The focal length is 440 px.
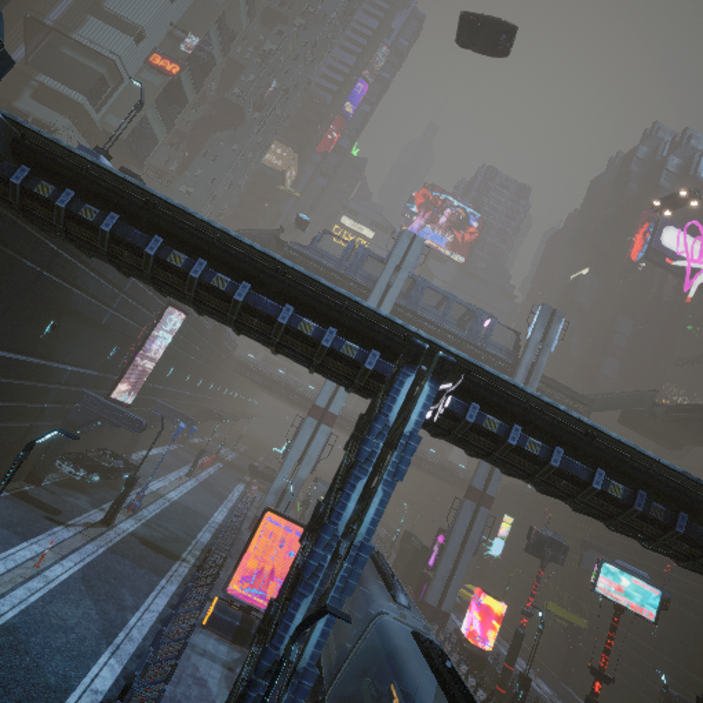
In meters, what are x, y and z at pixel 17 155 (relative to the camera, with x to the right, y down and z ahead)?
(-9.08, -5.37, 11.71)

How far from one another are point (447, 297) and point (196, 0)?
135ft

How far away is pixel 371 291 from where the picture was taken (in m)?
38.0

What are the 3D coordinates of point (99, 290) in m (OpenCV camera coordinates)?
(-11.18, -2.79, 19.57)

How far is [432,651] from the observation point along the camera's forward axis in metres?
11.4

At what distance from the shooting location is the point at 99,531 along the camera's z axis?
21.4m

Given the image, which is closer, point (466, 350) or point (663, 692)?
point (663, 692)

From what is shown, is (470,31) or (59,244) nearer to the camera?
(59,244)

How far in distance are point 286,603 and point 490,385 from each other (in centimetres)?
825

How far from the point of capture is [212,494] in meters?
38.1

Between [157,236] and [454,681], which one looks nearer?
[454,681]

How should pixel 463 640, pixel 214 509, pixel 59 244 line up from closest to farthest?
pixel 59 244
pixel 463 640
pixel 214 509

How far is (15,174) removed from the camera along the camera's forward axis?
11.6 m

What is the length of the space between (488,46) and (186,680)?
32264 millimetres

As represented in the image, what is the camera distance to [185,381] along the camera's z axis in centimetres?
4178

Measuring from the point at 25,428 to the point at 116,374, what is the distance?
7380mm

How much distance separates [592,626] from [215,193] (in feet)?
206

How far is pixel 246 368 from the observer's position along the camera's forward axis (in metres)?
61.2

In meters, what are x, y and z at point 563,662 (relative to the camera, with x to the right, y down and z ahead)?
(17.47, 25.45, 38.31)

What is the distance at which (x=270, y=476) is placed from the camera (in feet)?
163

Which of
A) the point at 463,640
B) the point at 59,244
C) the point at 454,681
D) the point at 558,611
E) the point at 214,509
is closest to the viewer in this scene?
the point at 454,681

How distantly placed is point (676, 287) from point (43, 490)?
87.6 metres

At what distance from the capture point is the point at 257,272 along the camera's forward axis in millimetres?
11936
